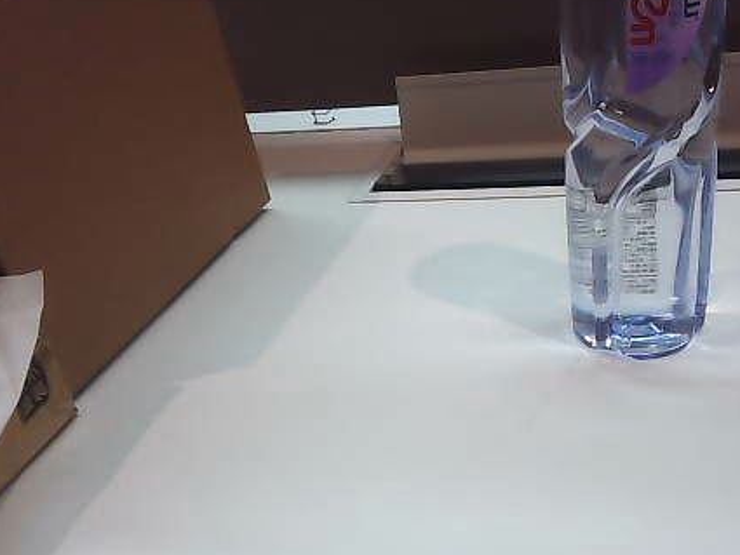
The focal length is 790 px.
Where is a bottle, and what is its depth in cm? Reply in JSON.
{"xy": [641, 33], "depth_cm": 28.1}
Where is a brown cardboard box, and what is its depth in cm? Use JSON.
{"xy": [68, 80], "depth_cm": 37.1}
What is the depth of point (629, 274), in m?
0.342
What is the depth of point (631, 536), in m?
0.275
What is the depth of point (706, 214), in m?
0.337
